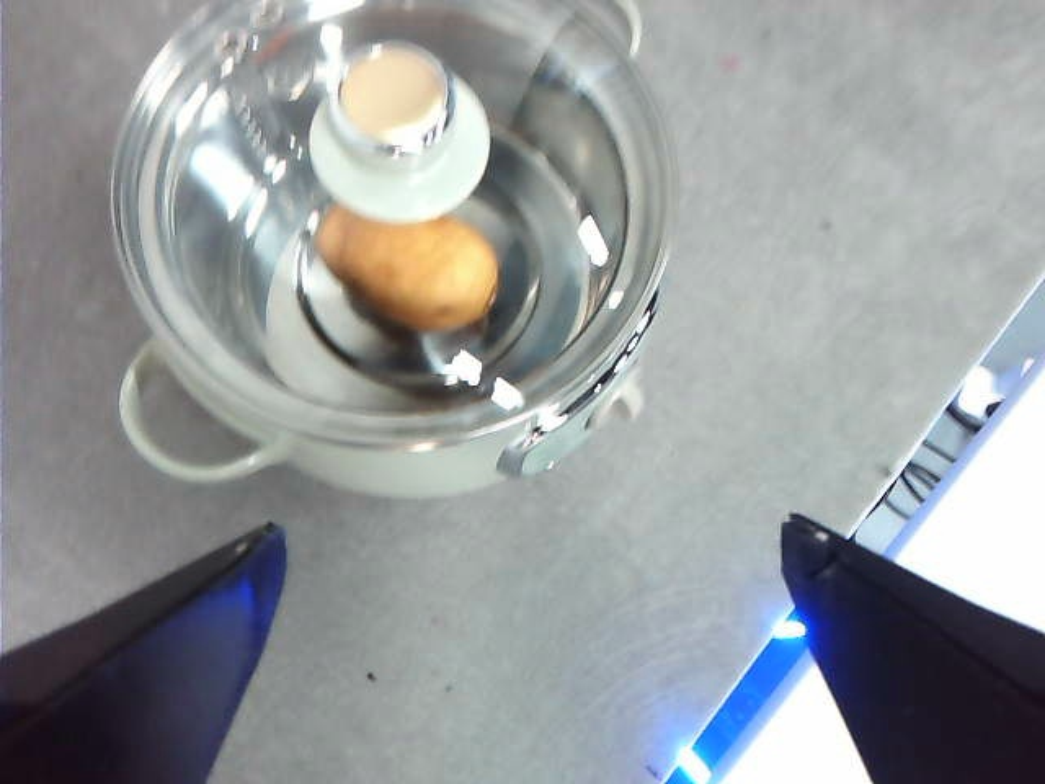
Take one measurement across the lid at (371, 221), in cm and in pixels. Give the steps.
Actual size ≈ 23.7 cm
Endpoints: (116, 221), (667, 221)
Apparent size = 667 - 116 = 551 px
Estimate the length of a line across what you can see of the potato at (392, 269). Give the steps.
Actual size ≈ 8.4 cm
Endpoints: (326, 264), (497, 279)
Apparent size = √((497 - 326)² + (279 - 264)²) = 172 px
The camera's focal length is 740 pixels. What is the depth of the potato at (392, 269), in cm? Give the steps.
Depth = focal length · actual size / apparent size = 740 · 8.4 / 172 = 36.1 cm
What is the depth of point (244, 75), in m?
0.35
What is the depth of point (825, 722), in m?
0.05
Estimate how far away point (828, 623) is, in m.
0.10
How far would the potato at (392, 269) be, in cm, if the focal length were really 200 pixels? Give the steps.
Depth = focal length · actual size / apparent size = 200 · 8.4 / 172 = 9.8 cm
